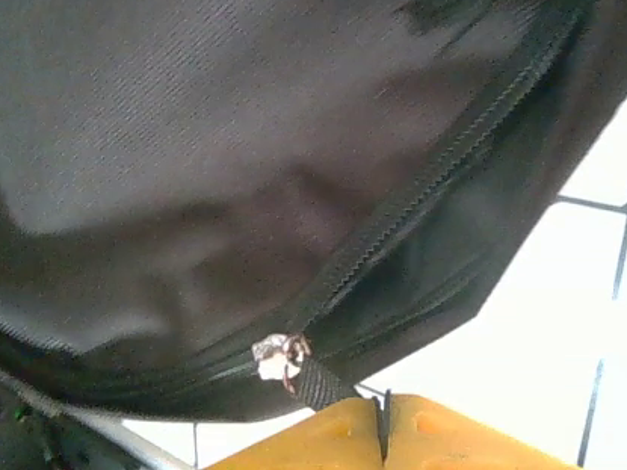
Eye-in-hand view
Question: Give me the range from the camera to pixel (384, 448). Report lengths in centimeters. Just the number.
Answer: 7.3

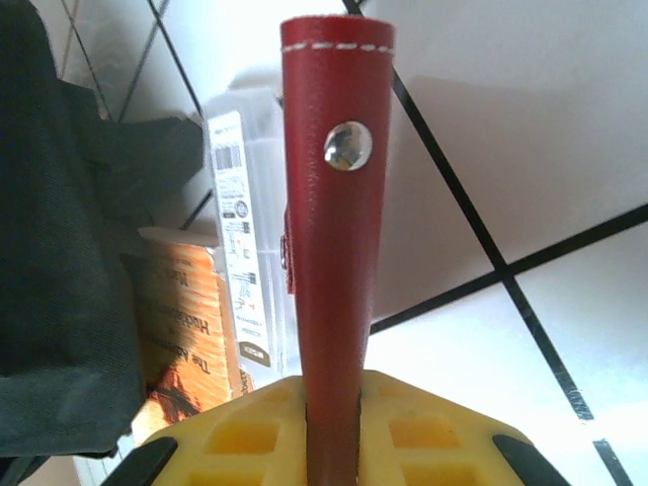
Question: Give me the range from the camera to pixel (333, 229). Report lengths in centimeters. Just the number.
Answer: 5.2

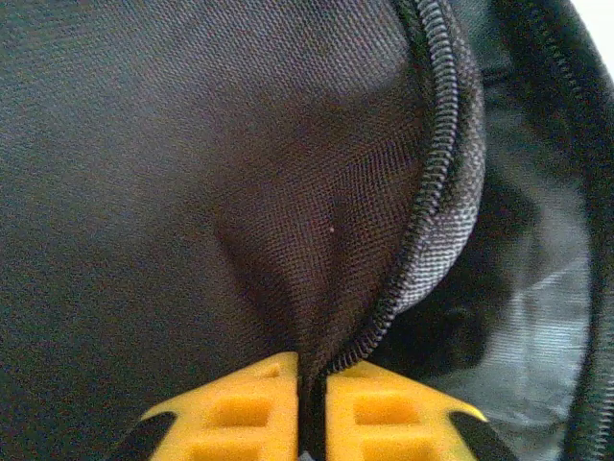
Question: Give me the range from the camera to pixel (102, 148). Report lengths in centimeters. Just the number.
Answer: 12.1

